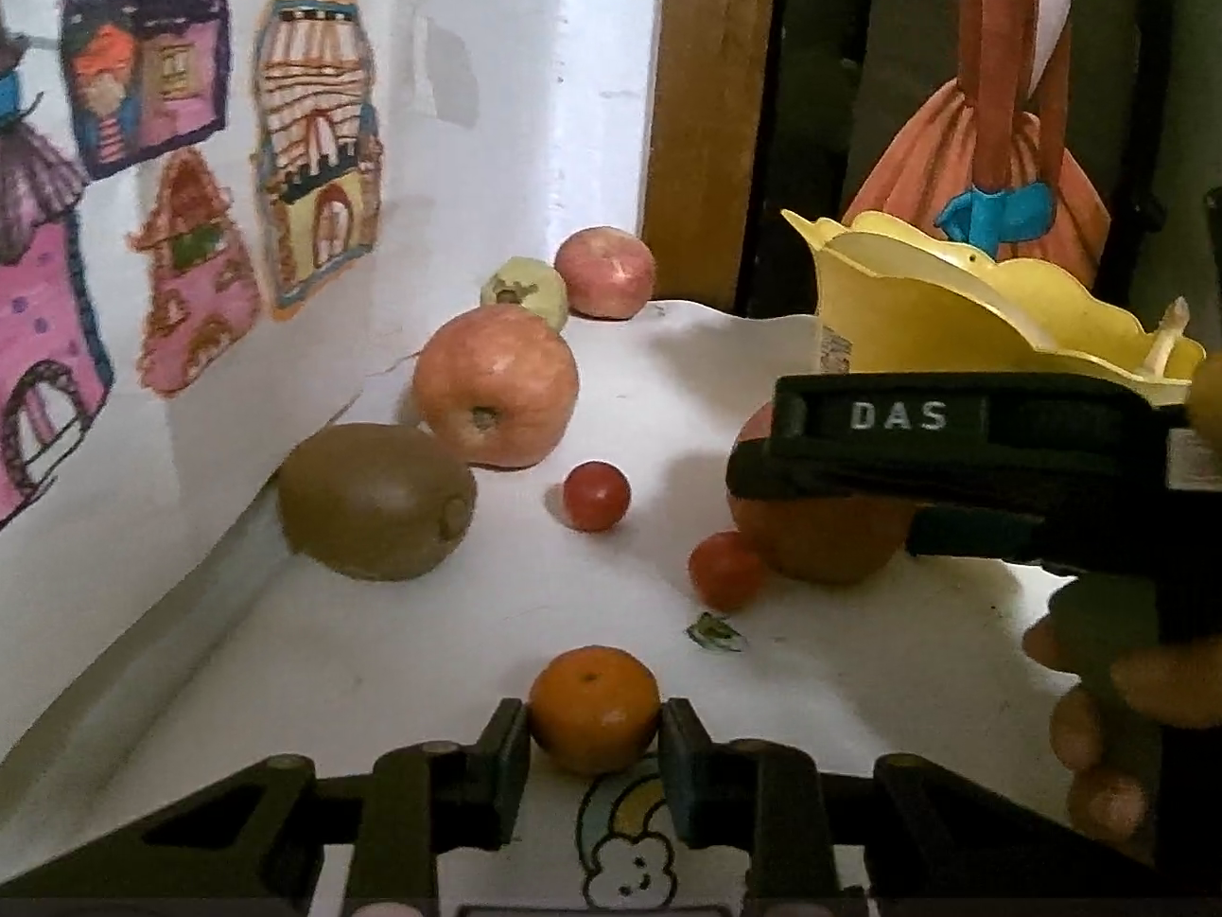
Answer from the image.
Sweeping the small orange fruit at (594, 704) away from the brown kiwi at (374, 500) means moving it which way in the image, right or left? Right.
If this photo were mirrored top-to-bottom, would the small orange fruit at (594, 704) appear on the left or right of the brown kiwi? Right.
Suppose the gripper picks items starting from the bottom of the frame and working up. Which of the small orange fruit at (594, 704) or the brown kiwi does it pick first? The small orange fruit.
